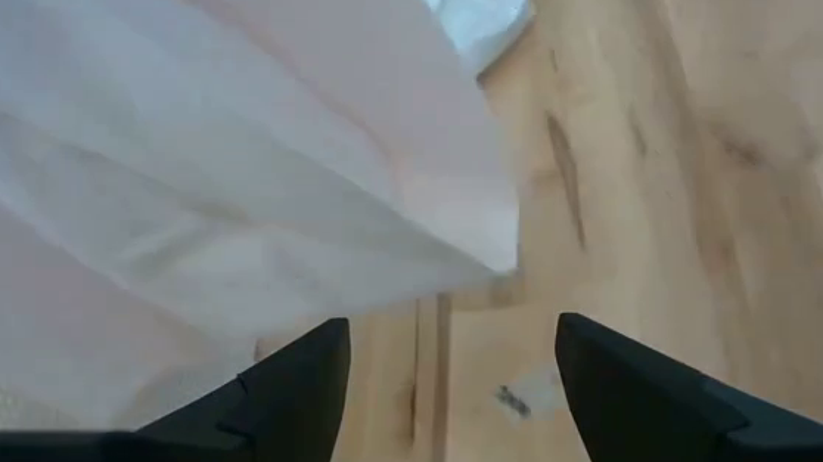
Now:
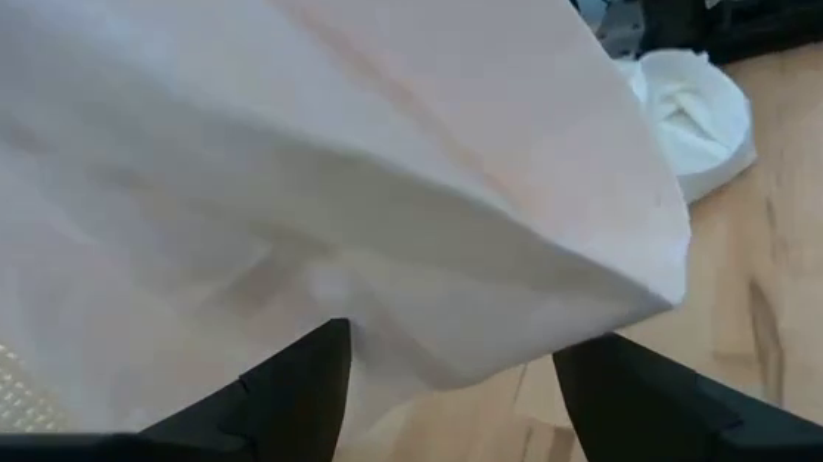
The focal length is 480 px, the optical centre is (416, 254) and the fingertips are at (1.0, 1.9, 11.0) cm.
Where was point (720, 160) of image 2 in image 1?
[510, 21]
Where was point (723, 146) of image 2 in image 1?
[510, 7]
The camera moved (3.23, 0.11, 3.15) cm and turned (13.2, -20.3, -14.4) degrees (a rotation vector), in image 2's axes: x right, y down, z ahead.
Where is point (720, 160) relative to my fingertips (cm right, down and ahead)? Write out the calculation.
Match in image 1: (510, 21)
Lens distortion: small, but the parallax is too slight for a reliable depth
Depth ≈ 27.3 cm
Right of the camera ≈ 17.5 cm
Down from the camera ≈ -5.4 cm
Offset = (right, down, depth) - fingertips = (17.5, -5.4, 27.3) - (1.0, 1.9, 11.0) = (16.5, -7.3, 16.3) cm
Between the fingers? no
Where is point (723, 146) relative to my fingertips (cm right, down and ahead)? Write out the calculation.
Match in image 1: (510, 7)
Lens distortion: small, but the parallax is too slight for a reliable depth
Depth ≈ 28.1 cm
Right of the camera ≈ 18.2 cm
Down from the camera ≈ -6.4 cm
Offset = (right, down, depth) - fingertips = (18.2, -6.4, 28.1) - (1.0, 1.9, 11.0) = (17.2, -8.3, 17.1) cm
Between the fingers? no
